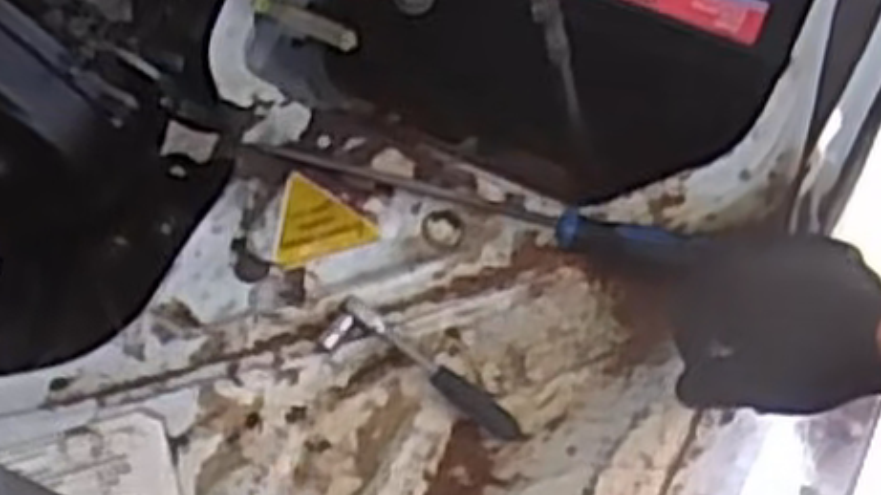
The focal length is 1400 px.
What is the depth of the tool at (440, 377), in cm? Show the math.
Opposite edges: (352, 299), (516, 442)
Actual size across the line of sight ≈ 12.8 cm
Apparent size = √((516 − 352)² + (442 − 299)²) = 218 px
Depth = focal length × actual size / apparent size = 1400 × 12.8 / 218 = 82.2 cm
